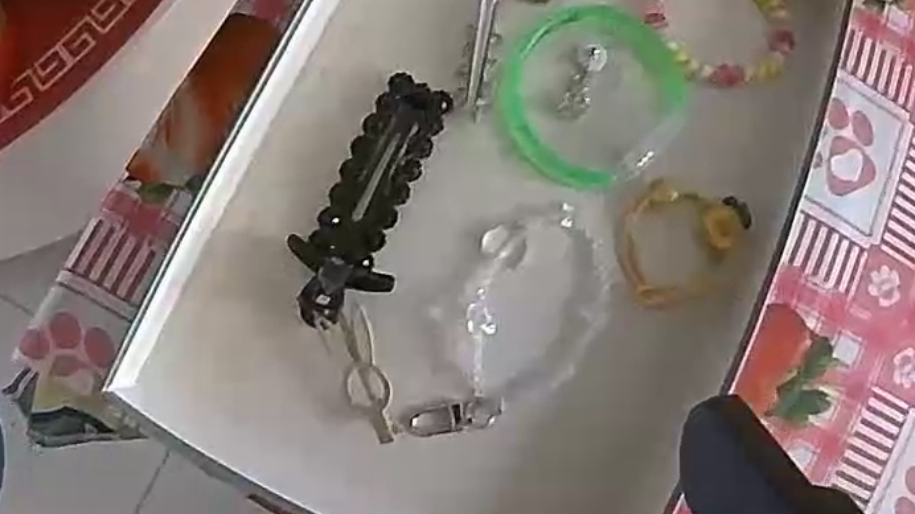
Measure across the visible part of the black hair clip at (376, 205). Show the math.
Actual size ≈ 10.6 cm
Endpoints: (303, 320), (447, 95)
Size in the image = √((447 − 303)² + (320 − 95)²) = 267 px
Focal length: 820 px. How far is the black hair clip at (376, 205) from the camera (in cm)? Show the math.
Depth = focal length × actual size / size in the image = 820 × 10.6 / 267 = 32.6 cm
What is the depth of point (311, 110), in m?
0.336
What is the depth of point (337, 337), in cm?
31.5
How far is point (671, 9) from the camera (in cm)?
33.7
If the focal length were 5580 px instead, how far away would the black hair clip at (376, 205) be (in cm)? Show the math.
Depth = focal length × actual size / size in the image = 5580 × 10.6 / 267 = 221.5 cm
